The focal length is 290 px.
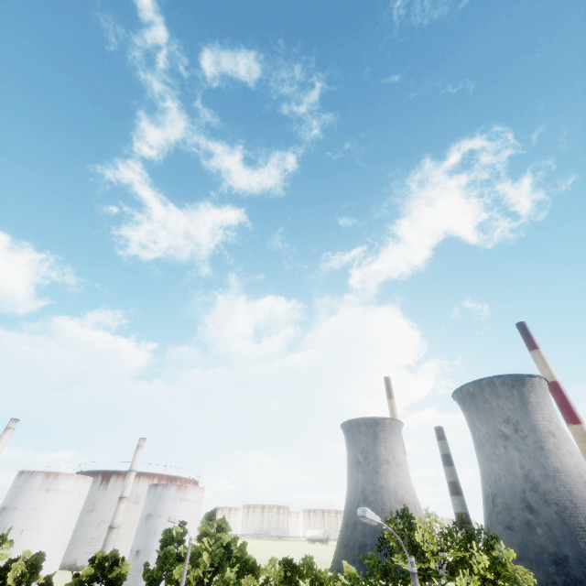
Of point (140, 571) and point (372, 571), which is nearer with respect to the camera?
point (372, 571)

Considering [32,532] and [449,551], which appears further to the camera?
[32,532]

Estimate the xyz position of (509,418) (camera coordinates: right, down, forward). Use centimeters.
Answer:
(5515, 3207, 7462)

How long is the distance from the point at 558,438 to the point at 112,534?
9970 cm

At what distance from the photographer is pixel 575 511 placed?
5919 cm

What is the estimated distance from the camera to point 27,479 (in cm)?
5434

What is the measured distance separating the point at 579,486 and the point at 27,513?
354ft

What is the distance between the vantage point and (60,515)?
177 ft

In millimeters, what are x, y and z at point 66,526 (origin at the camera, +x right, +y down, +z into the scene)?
(-42177, 43540, 54531)

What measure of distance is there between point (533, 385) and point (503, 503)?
98.7ft

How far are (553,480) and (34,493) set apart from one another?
343ft

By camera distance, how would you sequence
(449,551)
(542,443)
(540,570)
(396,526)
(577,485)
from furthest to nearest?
1. (542,443)
2. (577,485)
3. (540,570)
4. (396,526)
5. (449,551)

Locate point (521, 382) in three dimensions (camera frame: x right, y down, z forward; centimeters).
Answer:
(6067, 2371, 7781)

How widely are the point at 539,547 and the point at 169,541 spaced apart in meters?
70.1

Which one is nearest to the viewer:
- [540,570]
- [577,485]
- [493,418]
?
[540,570]

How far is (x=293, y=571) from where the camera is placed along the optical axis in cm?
2344

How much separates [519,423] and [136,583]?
9094 cm

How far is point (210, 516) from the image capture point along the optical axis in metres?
31.2

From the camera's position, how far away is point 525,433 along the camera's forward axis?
7138 centimetres

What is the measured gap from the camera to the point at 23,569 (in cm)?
3012

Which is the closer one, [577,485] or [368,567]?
[368,567]

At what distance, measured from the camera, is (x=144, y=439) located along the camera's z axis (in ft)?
220

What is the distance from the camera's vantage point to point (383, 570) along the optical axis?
52.7 ft
